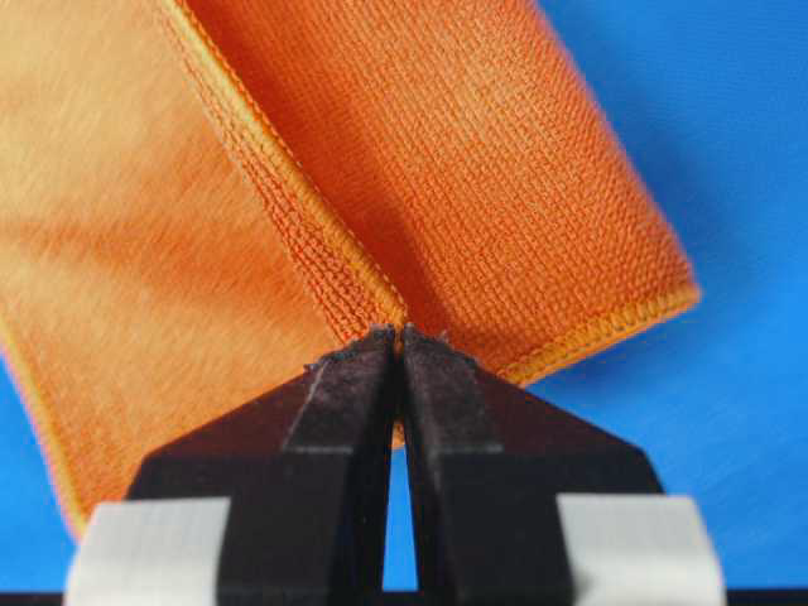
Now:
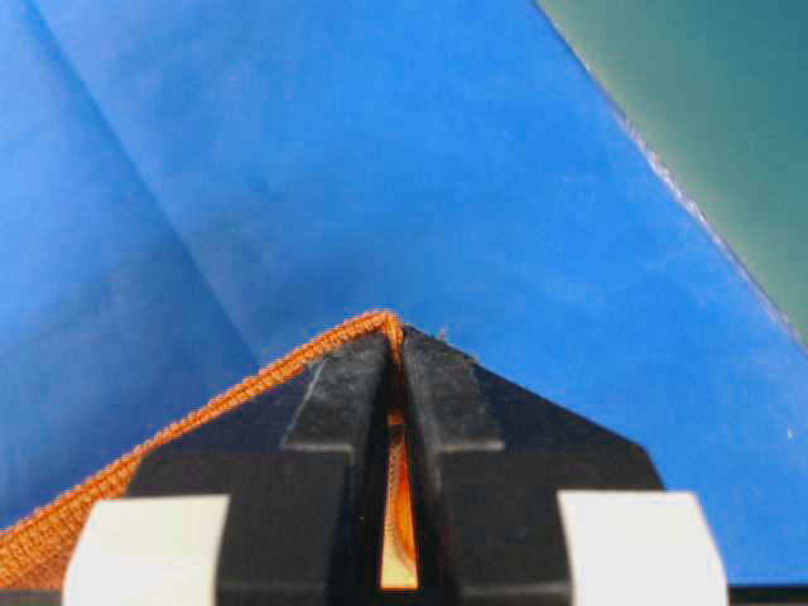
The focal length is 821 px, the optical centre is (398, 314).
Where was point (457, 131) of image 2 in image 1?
out of view
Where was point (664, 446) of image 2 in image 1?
out of view
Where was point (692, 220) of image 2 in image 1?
out of view
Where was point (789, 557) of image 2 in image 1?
out of view
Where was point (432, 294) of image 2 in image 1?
out of view
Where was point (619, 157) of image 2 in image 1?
out of view
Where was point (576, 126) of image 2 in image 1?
out of view
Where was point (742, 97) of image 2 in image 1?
out of view
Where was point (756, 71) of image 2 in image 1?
out of view
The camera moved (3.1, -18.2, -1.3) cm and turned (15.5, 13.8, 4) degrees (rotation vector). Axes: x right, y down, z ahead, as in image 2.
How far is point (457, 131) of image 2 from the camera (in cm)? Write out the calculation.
Same point in image 1: out of view, so can't triangulate
Depth ~ 31.0 cm
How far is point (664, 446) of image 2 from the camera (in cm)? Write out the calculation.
Same point in image 1: out of view, so can't triangulate
Depth ~ 28.2 cm
